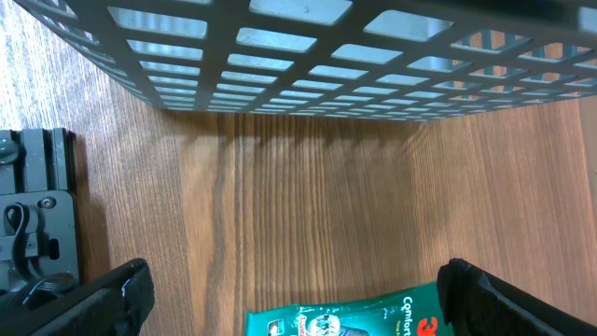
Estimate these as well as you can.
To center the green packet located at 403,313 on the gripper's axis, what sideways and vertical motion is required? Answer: 12.0 cm to the right, 22.8 cm down
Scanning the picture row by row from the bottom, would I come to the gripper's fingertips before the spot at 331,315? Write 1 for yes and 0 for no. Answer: 0
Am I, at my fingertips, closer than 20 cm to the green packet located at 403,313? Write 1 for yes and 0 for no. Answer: 0
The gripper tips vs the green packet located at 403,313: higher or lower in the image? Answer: higher
